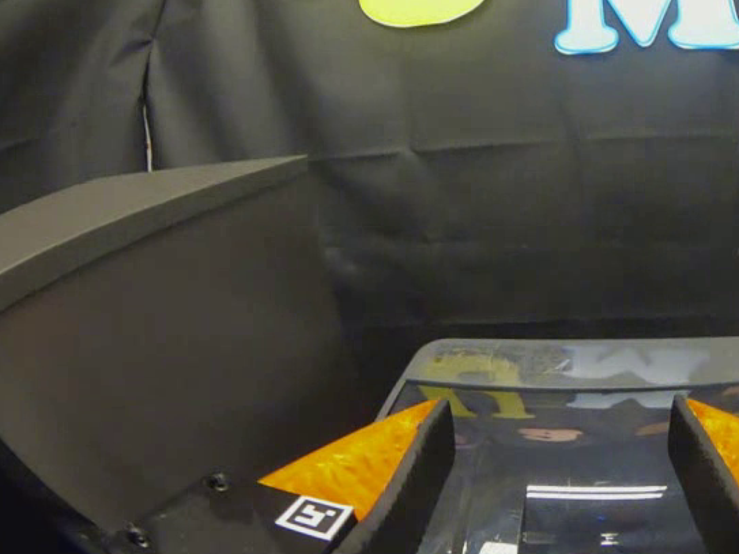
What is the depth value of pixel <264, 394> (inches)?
11.5 inches.

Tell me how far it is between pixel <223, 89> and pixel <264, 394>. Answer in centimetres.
79.2 centimetres.

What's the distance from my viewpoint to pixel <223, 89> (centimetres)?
83.9 centimetres.

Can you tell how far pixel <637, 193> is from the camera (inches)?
25.3 inches.

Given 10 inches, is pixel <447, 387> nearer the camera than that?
No.

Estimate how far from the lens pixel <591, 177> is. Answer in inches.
26.5 inches.

